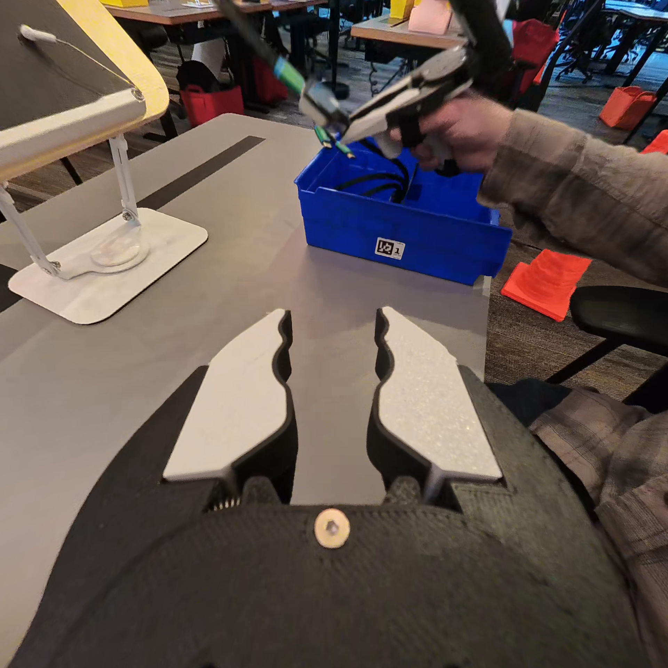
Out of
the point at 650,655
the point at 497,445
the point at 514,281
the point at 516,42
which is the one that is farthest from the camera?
the point at 516,42

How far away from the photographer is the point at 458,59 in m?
0.295

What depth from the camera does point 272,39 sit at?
2.869 m

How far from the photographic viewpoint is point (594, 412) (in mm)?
303

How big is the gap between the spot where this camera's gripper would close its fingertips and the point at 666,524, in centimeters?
26.4

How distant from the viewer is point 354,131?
34.5cm

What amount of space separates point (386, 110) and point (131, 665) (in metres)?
0.423

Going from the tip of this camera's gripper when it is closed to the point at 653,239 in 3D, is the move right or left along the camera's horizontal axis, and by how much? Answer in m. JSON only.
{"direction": "right", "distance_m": 0.344}

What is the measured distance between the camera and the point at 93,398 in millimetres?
288

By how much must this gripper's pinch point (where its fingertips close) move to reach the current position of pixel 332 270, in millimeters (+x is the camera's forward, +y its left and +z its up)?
(282, 2, 86)

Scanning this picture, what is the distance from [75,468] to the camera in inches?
9.84

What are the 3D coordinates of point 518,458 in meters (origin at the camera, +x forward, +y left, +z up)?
(0.064, -0.042, -0.028)

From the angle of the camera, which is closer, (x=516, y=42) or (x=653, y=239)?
(x=653, y=239)

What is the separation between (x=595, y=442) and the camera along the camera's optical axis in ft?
0.927

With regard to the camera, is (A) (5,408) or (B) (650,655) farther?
(A) (5,408)

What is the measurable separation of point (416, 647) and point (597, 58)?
733.2 centimetres

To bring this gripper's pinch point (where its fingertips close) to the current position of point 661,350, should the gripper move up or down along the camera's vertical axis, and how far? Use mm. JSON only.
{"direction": "down", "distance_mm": 27}

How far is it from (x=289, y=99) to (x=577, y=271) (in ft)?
11.047

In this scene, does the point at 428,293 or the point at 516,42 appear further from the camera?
the point at 516,42

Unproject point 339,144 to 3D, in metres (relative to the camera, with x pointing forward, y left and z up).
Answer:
(0.386, -0.007, 0.262)

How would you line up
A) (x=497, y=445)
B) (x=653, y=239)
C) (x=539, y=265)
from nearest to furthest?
(x=497, y=445) → (x=653, y=239) → (x=539, y=265)

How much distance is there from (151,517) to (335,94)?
13.393ft

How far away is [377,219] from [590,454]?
1.143 ft

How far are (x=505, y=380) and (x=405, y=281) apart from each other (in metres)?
0.954

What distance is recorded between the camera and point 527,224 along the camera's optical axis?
375 millimetres

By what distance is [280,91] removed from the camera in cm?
298.8

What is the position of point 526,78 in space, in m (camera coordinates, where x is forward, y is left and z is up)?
(1.750, -1.202, 1.598)
